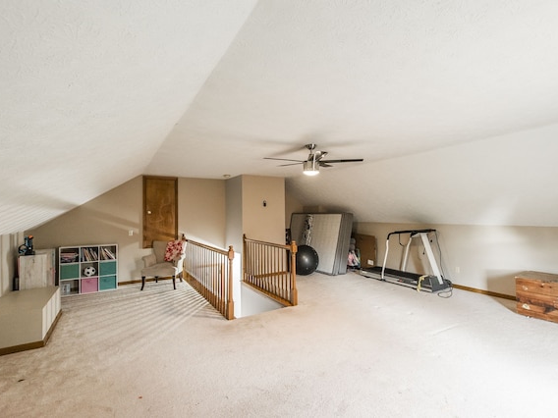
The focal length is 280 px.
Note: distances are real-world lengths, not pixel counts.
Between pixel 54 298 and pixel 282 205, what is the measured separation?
434 centimetres

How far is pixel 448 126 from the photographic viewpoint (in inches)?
115

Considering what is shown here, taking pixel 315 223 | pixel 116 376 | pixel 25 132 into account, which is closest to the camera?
pixel 25 132

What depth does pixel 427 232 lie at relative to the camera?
525 centimetres

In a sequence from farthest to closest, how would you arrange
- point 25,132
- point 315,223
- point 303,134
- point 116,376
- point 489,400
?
point 315,223 > point 303,134 > point 116,376 > point 489,400 > point 25,132

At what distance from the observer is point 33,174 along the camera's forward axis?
1.78m

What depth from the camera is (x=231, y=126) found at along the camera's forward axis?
9.54ft

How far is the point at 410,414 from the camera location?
203 cm

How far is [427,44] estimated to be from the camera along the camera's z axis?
1524mm

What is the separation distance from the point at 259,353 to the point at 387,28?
9.58 ft

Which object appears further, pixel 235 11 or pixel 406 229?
pixel 406 229

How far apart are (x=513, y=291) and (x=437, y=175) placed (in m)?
2.23

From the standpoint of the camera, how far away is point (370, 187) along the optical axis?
18.2 ft

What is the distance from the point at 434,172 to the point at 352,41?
11.6 feet

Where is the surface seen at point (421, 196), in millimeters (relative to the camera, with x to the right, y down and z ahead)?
(2579, -222, 4995)

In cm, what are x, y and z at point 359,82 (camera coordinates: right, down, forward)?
(57, -89, 196)

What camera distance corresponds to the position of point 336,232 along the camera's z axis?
650 centimetres

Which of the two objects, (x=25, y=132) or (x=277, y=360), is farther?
(x=277, y=360)

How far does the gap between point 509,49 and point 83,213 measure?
6.42m

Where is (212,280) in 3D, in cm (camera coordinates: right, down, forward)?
(-108, 117, 463)

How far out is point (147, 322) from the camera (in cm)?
376

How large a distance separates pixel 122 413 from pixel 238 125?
8.56ft

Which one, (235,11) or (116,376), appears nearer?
(235,11)
